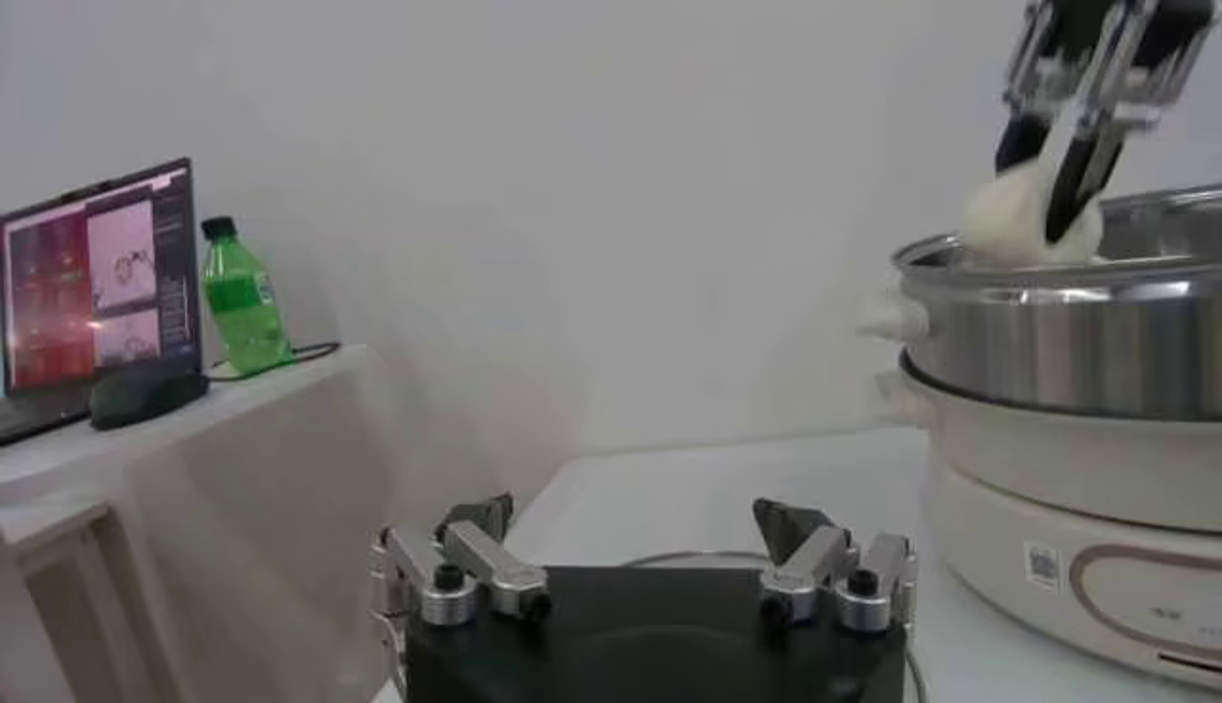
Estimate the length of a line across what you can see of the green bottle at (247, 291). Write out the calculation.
True size: about 6.7 cm
Endpoints: (207, 305), (270, 284)
Size in pixels = sqrt((270 - 207)^2 + (305 - 284)^2) = 66 px
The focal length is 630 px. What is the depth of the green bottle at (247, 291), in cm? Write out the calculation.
Depth = focal length * true size / size in pixels = 630 * 6.7 / 66 = 64.0 cm
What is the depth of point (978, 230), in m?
0.361
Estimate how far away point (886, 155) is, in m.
0.637
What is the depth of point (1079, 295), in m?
0.292
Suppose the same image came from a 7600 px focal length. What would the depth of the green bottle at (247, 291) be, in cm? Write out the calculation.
Depth = focal length * true size / size in pixels = 7600 * 6.7 / 66 = 771.5 cm
